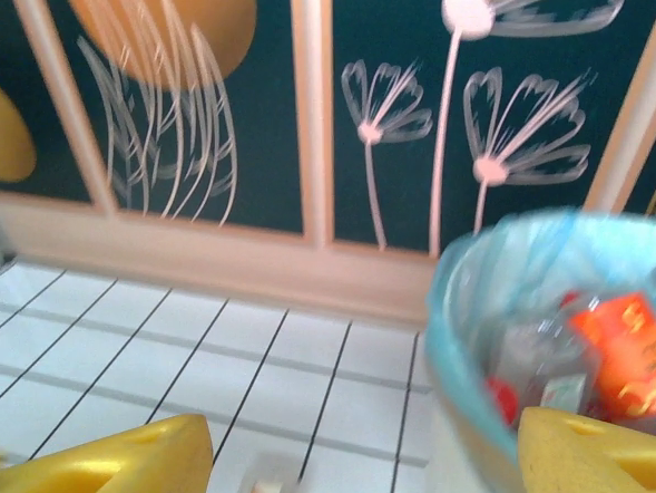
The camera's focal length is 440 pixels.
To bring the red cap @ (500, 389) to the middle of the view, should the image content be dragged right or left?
left
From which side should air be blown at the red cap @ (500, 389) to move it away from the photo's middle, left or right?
left
